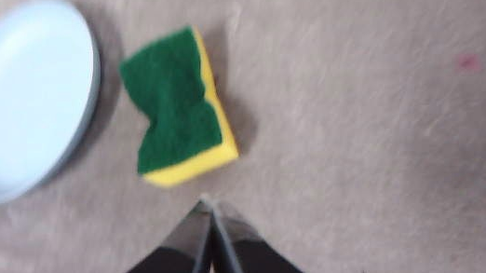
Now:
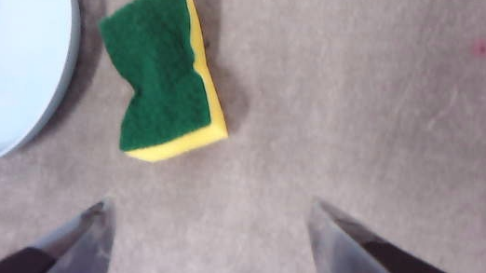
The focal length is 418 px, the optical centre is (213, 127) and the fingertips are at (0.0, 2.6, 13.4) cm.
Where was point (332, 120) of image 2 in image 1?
[336, 135]
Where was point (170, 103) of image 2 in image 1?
[184, 127]
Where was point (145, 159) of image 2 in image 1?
[161, 185]
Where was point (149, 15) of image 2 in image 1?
[163, 54]
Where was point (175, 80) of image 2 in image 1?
[188, 107]
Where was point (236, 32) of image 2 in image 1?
[243, 66]
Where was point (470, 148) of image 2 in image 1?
[467, 149]
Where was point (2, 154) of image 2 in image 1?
[24, 188]
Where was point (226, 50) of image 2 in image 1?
[234, 83]
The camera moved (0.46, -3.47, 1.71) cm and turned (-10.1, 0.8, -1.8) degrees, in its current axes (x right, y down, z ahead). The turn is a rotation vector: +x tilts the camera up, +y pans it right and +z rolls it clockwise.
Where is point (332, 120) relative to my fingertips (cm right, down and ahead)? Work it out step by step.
In image 1: (336, 135)
Lens distortion: small
Without the rotation = (336, 135) rotated by (10.1, -0.8, 1.8) degrees = (332, 65)
Shift in y = 65 − 120 = -55 px
Pixels from centre = 65 − 127 = -62 px
Depth = (focal length × move down − pixels from centre × move ahead) / shift = (418 × (-3.47) − (-62) × 1.71) / (-55) = (-1450.46 − (-106.02)) / (-55) = -1344.44 / (-55) = 24.4 cm
Right of the camera = (x − centre x) × depth / focal length = (332 − 213) × 24.4 / 418 = 6.9 cm
Down from the camera = (y − centre y) × depth / focal length = (120 − 127) × 24.4 / 418 = -0.4 cm
Offset = (right, down, depth) − fingertips = (6.9, -0.4, 24.4) − (0.0, 2.6, 13.4) = (6.9, -3.0, 11.0) cm
Between the fingers? no
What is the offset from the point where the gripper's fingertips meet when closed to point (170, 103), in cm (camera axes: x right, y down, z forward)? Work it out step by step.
In image 1: (184, 127)
Lens distortion: small
Without the rotation = (184, 127) rotated by (10.1, -0.8, 1.8) degrees = (179, 51)
Shift in y = 51 − 103 = -52 px
Pixels from centre = 51 − 127 = -76 px
Depth = (focal length × move down − pixels from centre × move ahead) / shift = (418 × (-3.47) − (-76) × 1.71) / (-52) = (-1450.46 − (-129.96)) / (-52) = -1320.5 / (-52) = 25.4 cm
Right of the camera = (x − centre x) × depth / focal length = (170 − 213) × 25.4 / 418 = -2.6 cm
Down from the camera = (y − centre y) × depth / focal length = (103 − 127) × 25.4 / 418 = -1.5 cm
Offset = (right, down, depth) − fingertips = (-2.6, -1.5, 25.4) − (0.0, 2.6, 13.4) = (-2.6, -4.1, 12.0) cm
Between the fingers? no
